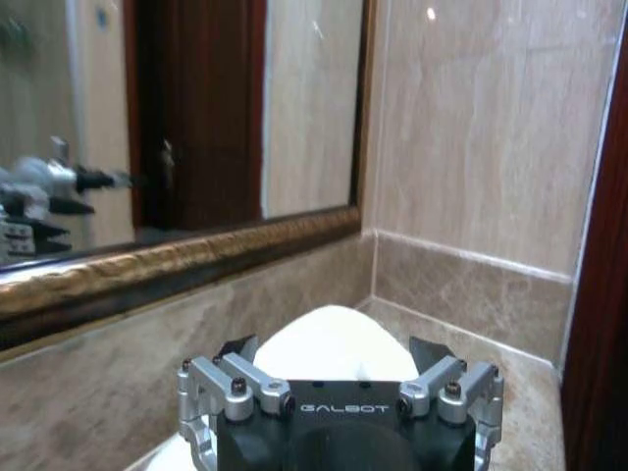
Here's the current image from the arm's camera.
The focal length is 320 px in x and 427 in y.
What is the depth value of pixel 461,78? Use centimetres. It's about 60.8 centimetres away.
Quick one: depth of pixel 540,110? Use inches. 21.5 inches or so.
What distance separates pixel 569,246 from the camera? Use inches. About 21.0 inches.
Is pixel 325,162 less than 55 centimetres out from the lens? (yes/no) no
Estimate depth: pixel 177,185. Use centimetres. It's 123.3 centimetres away.
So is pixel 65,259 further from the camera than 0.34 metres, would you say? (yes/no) no
